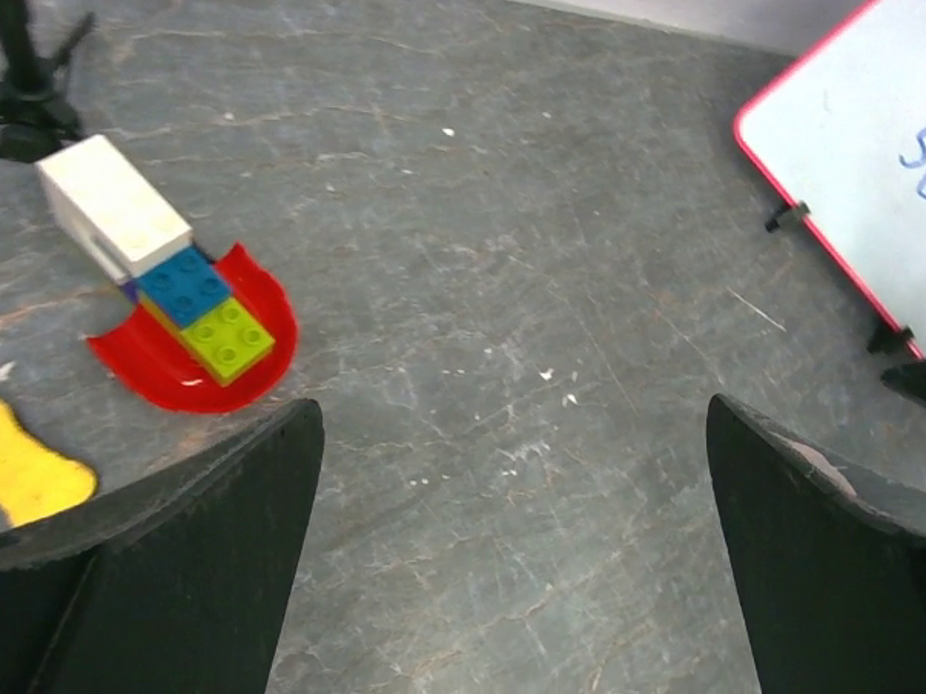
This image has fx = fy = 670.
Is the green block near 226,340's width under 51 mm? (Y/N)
Y.
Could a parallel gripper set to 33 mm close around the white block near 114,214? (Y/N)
N.
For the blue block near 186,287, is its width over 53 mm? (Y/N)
N.
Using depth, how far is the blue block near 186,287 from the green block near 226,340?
32 mm or so.
